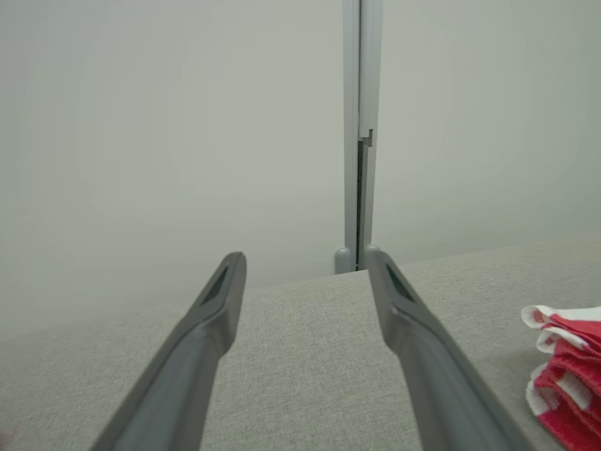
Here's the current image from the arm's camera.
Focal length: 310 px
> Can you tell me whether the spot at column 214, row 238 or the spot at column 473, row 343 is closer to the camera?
the spot at column 473, row 343
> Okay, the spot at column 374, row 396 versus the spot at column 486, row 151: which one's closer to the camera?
the spot at column 374, row 396
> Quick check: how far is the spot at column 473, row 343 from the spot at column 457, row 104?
559 millimeters
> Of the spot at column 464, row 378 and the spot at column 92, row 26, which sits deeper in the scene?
the spot at column 92, row 26
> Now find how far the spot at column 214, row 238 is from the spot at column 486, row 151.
646 millimeters
